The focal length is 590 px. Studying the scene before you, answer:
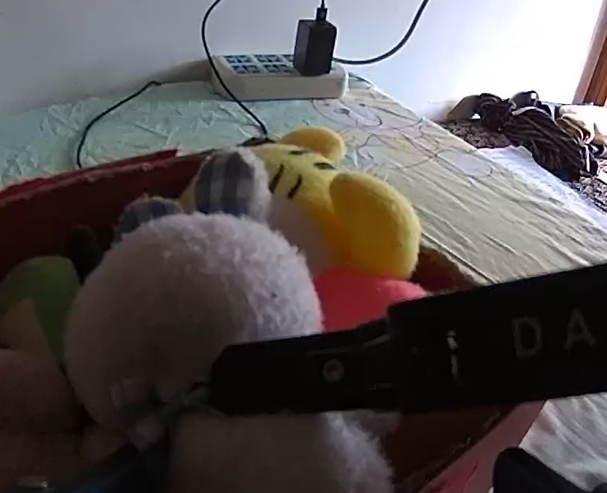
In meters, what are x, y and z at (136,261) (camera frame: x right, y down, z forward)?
(-0.043, 0.003, 0.150)

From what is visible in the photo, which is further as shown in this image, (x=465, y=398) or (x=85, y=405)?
(x=85, y=405)

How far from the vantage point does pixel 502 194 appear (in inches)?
24.14

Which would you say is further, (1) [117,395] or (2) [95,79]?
(2) [95,79]

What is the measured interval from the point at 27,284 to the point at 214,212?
0.260 feet

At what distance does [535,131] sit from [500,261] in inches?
26.81

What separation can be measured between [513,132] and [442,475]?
3.501 feet

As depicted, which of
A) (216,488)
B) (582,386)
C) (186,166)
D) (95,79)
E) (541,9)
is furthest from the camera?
(541,9)

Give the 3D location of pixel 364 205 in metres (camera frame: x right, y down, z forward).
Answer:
(0.023, -0.016, 0.225)

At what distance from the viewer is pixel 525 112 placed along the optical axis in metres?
1.105

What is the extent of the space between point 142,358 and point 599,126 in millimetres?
1337

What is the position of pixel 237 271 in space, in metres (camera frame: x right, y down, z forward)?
(-0.016, 0.006, 0.146)

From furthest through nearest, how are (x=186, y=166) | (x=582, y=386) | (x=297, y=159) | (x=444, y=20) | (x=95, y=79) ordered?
1. (x=444, y=20)
2. (x=95, y=79)
3. (x=186, y=166)
4. (x=297, y=159)
5. (x=582, y=386)

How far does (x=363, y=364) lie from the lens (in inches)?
4.15

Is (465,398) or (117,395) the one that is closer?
(465,398)

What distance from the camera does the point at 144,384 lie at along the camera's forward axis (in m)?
0.142

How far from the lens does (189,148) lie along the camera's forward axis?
58.4 cm

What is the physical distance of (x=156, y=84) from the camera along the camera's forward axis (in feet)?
2.343

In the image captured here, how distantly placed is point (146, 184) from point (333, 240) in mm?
99

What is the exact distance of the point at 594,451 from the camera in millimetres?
325

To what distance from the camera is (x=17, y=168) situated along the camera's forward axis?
20.04 inches

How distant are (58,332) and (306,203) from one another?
0.106m

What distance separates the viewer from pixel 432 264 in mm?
237
